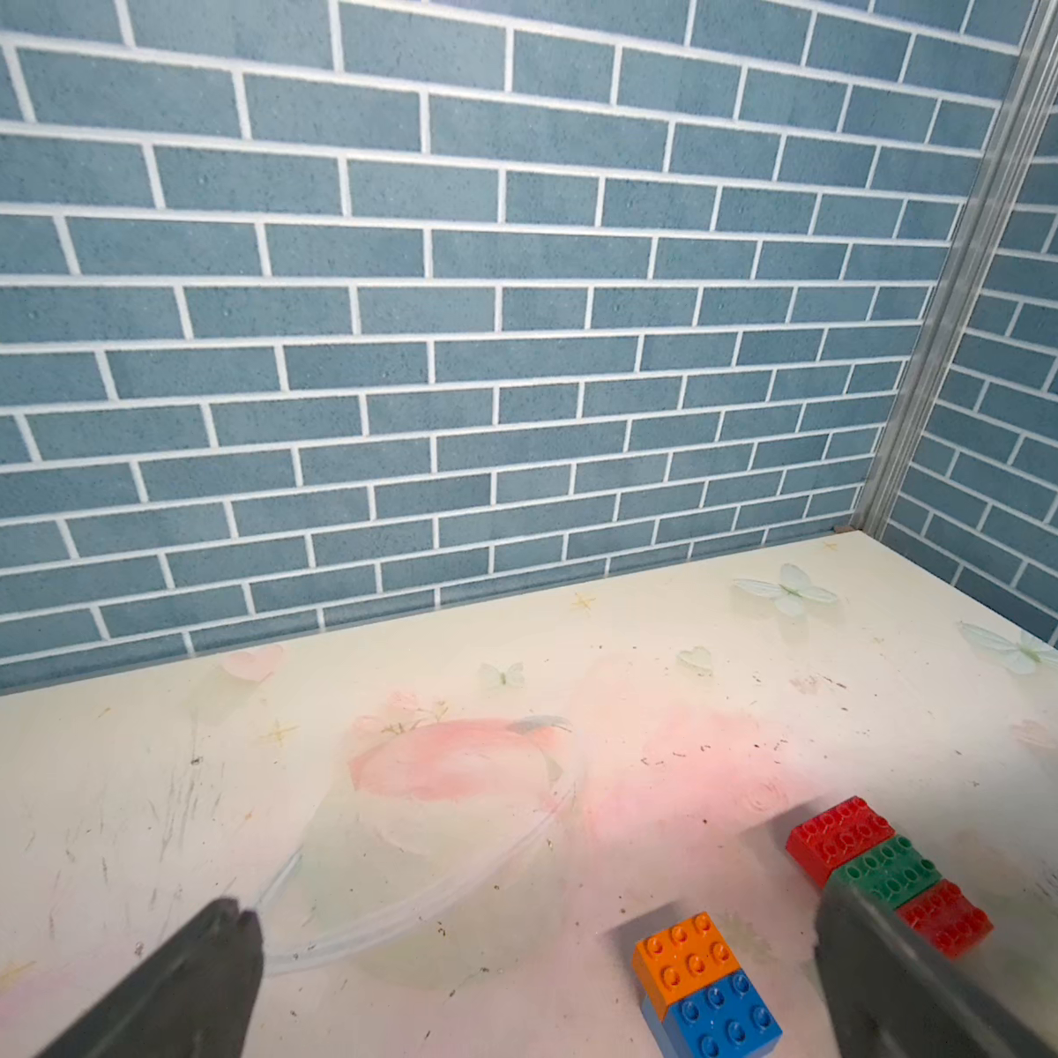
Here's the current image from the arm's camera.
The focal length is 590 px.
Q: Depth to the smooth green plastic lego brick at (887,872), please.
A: Maybe 14.3 inches.
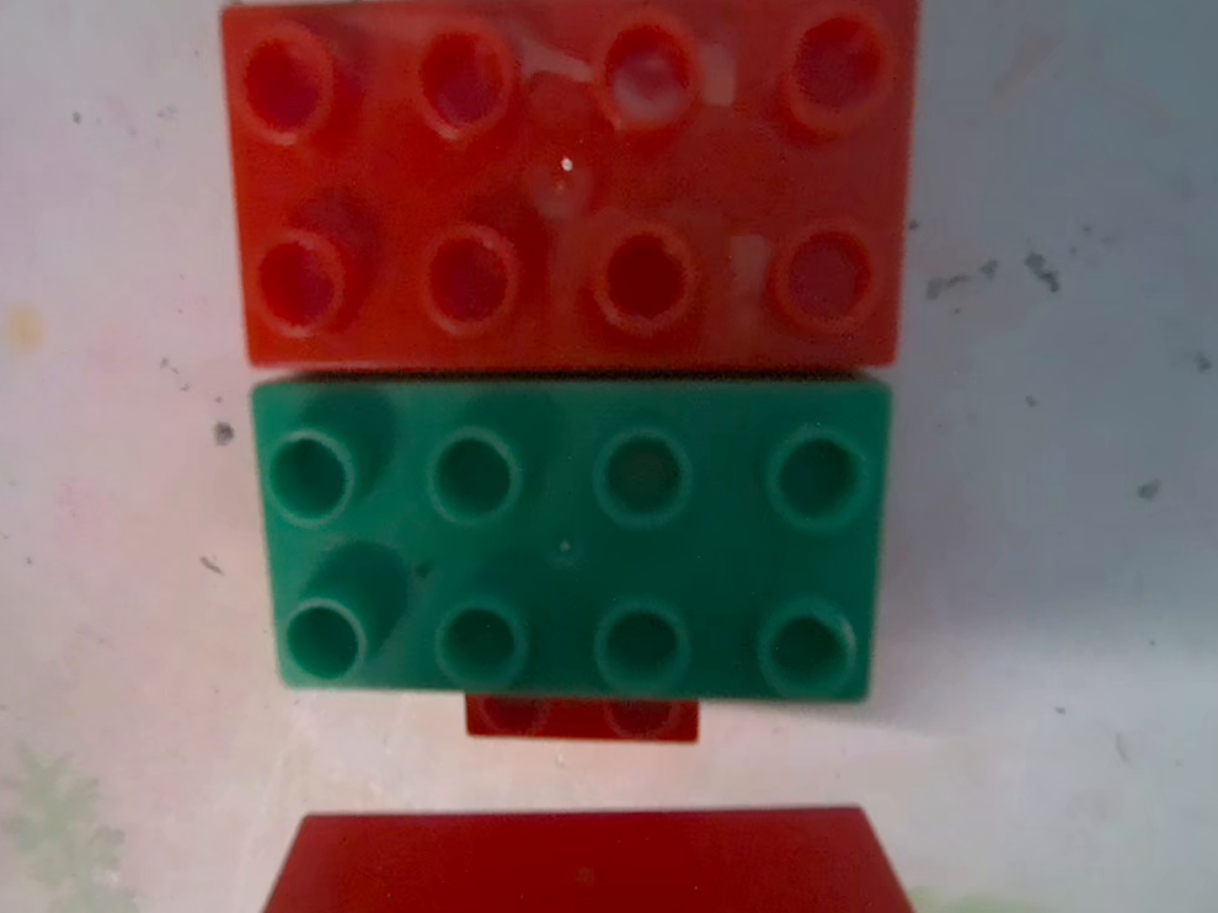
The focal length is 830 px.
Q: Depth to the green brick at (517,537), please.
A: Maybe 3.2 inches.
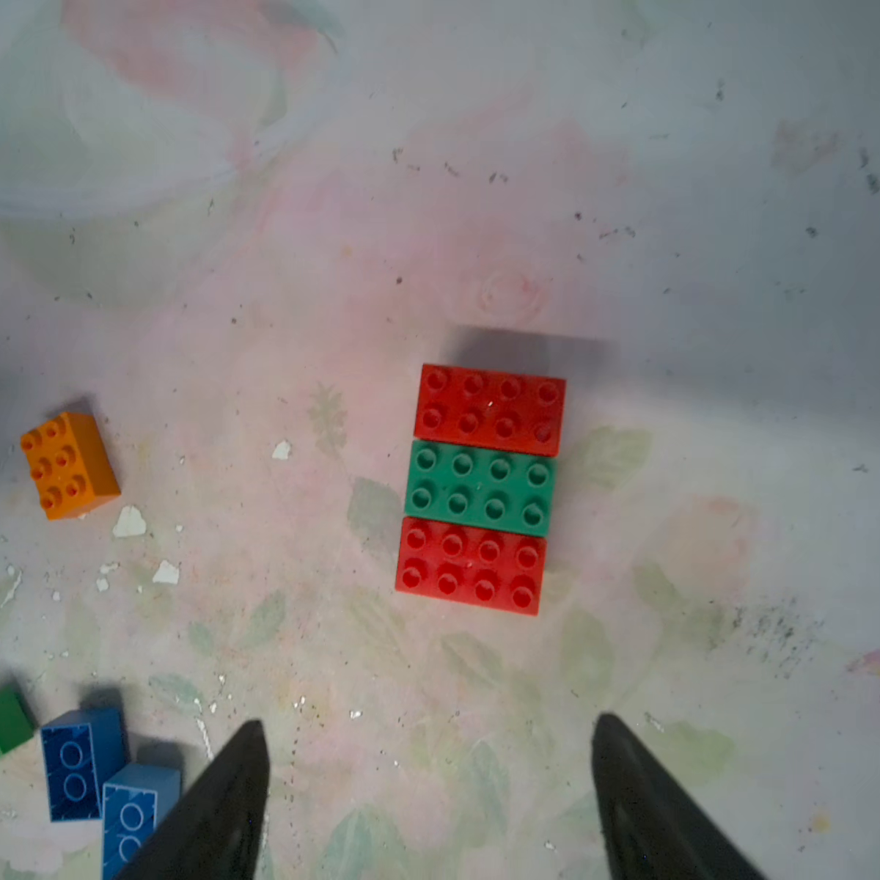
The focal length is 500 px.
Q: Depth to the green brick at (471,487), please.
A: Maybe 8.6 inches.
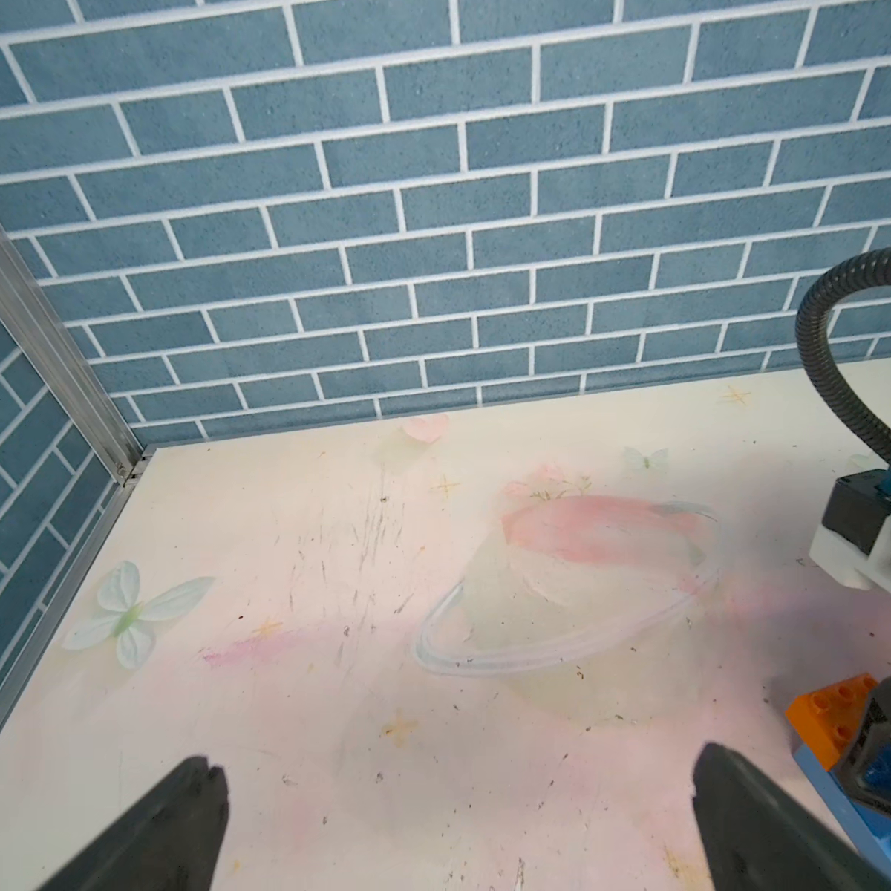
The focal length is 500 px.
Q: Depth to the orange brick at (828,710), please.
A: Maybe 10.5 inches.
